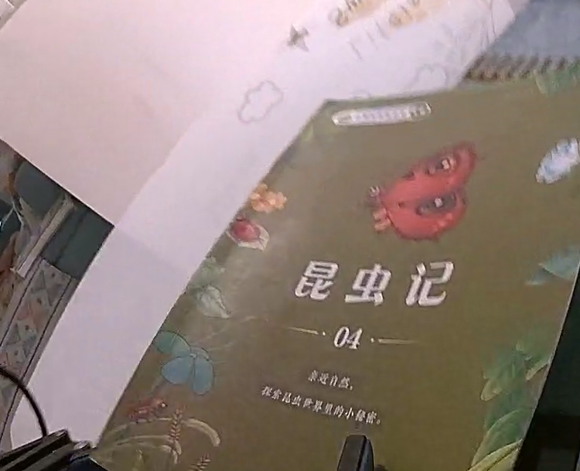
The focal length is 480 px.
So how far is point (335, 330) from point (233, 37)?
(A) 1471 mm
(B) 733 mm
A
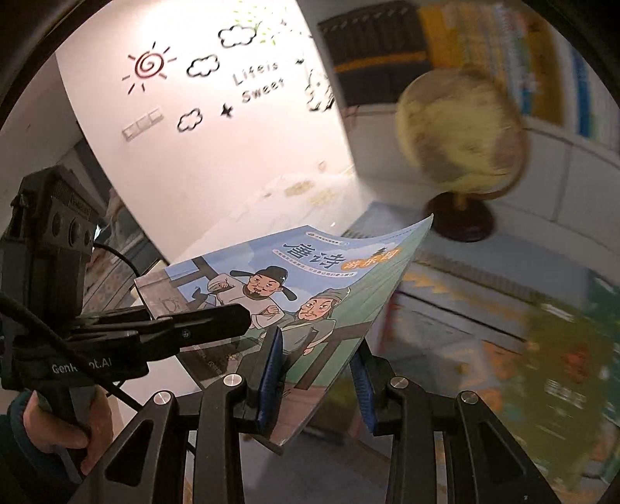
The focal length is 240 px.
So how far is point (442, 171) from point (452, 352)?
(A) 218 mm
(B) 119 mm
A
